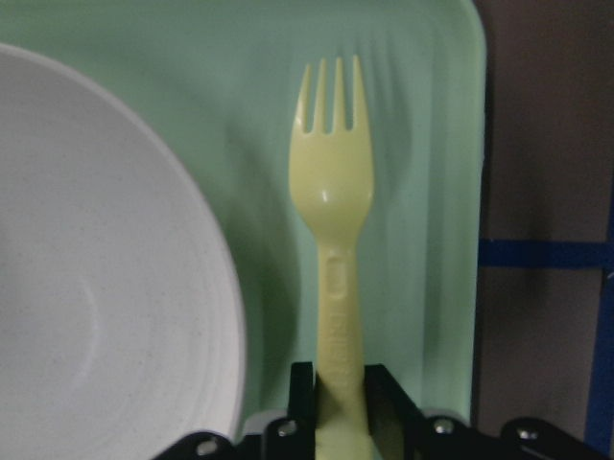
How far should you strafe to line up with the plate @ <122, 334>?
8.2 centimetres to the left
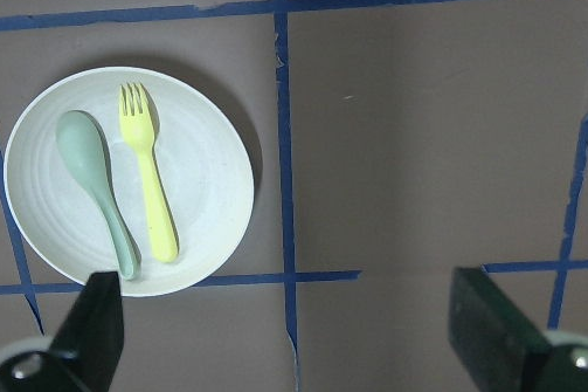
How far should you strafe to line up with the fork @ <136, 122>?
10.2 centimetres to the left
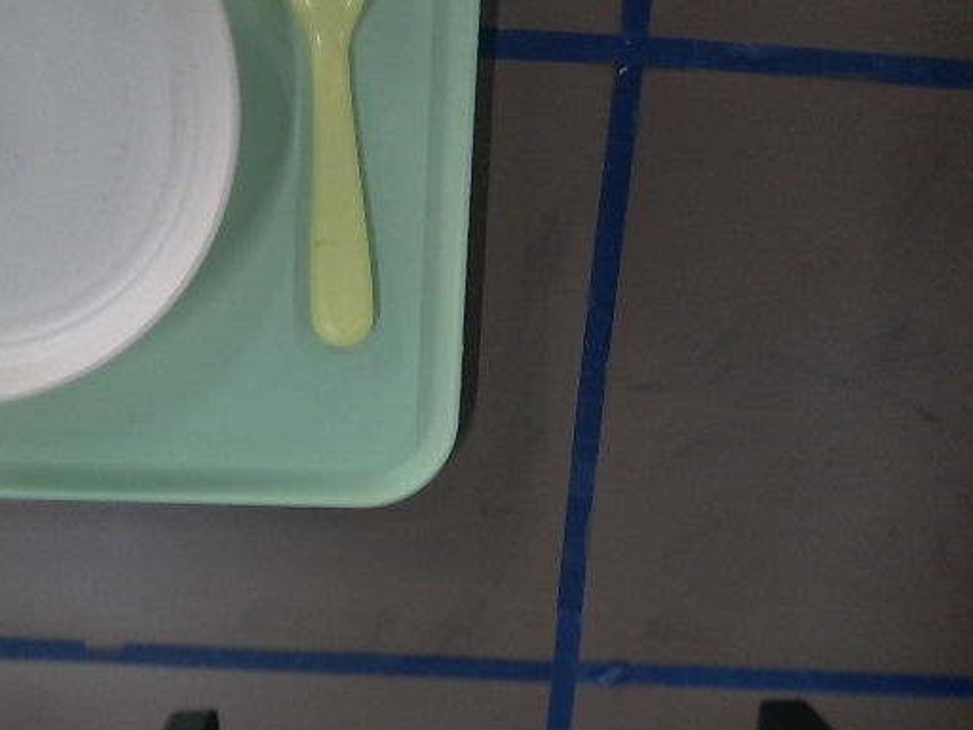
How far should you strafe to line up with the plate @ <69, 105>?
13.0 centimetres to the left
